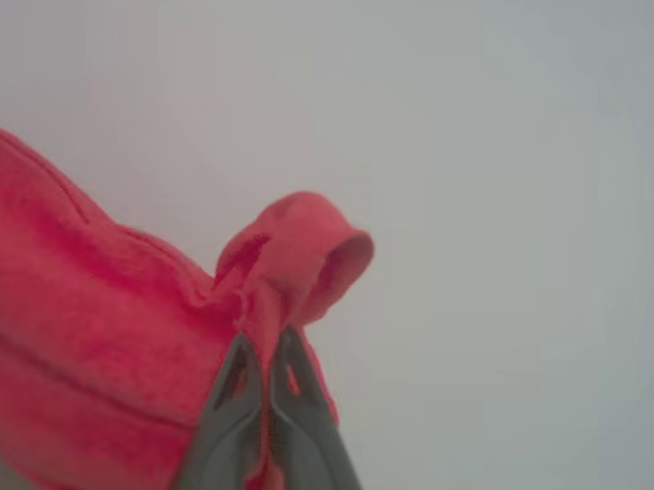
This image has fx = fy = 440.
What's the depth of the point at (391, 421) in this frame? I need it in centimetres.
I'd estimate 35.6 centimetres.
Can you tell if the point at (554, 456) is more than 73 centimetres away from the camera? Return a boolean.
False
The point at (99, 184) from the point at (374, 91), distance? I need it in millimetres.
Approximately 249 millimetres.
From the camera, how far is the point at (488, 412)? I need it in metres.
About 0.345 metres.
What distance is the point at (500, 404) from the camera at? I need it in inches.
That's 13.4 inches.
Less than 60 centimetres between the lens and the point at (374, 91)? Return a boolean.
True
